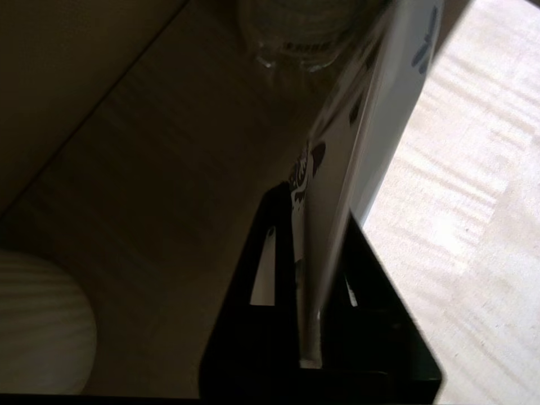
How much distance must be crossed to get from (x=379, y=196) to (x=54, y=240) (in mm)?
181

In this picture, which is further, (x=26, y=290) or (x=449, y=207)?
(x=449, y=207)

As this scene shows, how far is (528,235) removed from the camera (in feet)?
0.709

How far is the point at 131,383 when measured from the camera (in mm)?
181

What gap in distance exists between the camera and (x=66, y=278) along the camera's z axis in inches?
6.97

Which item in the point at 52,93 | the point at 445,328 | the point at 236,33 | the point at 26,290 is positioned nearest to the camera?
the point at 26,290

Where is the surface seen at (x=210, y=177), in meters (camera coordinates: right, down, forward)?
(-0.034, -0.014, 0.207)

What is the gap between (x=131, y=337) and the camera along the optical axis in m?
0.186

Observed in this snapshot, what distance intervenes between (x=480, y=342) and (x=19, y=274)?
22.8 cm

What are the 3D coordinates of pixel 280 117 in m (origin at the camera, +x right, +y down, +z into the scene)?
(0.006, -0.051, 0.219)

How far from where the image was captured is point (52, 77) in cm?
16.8

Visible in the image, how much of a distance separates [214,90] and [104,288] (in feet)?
0.416

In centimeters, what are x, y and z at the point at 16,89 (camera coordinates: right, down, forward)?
(-10.7, -4.8, 15.4)

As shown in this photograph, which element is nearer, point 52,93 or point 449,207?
point 52,93

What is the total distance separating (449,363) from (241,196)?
0.146 meters

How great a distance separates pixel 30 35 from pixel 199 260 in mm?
124

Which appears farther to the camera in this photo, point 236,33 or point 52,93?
point 236,33

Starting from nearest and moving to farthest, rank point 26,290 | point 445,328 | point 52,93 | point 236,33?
point 26,290 → point 52,93 → point 445,328 → point 236,33

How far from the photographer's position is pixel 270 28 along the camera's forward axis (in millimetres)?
185

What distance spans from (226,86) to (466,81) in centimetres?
15.3

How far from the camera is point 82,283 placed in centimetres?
18.9

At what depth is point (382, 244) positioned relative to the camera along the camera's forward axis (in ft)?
0.680

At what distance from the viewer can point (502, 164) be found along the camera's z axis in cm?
22.5
